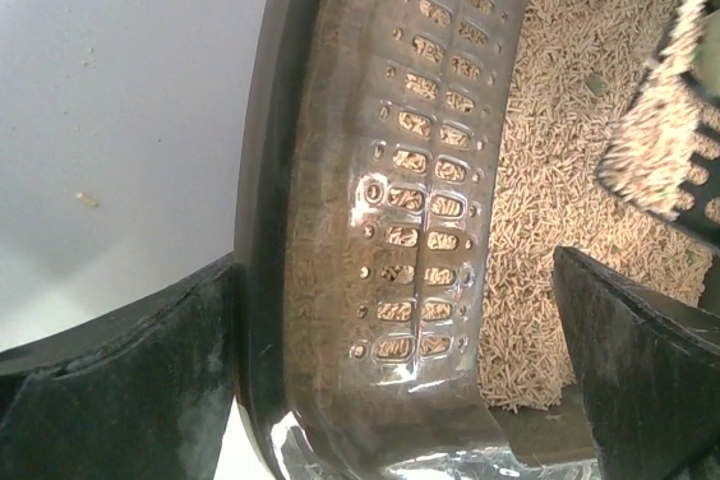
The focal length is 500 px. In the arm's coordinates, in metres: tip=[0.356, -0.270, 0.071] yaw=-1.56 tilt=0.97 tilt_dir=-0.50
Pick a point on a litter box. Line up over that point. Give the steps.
Litter box: pixel (364, 407)
Going straight down, the gripper lands at: (404, 259)
Error right in the picture ≈ -0.023 m
Error up in the picture ≈ -0.034 m
Picture right, in the arm's axes = (cos(yaw), sin(yaw)) = (cos(-1.56), sin(-1.56)) = (0.011, -1.000)
Picture up, in the arm's axes = (-sin(yaw), cos(yaw)) = (1.000, 0.011)
Move = error right · picture right + error up · picture up = -0.023 · (0.011, -1.000) + (-0.034) · (1.000, 0.011) = (-0.034, 0.023) m
Goal = tip + move = (0.356, -0.270) + (-0.034, 0.023) = (0.322, -0.247) m
Length of the move = √((-0.034)² + 0.023²) = 0.041 m
Lined up already (within 0.02 m)? 0.041 ≥ 0.02, so no
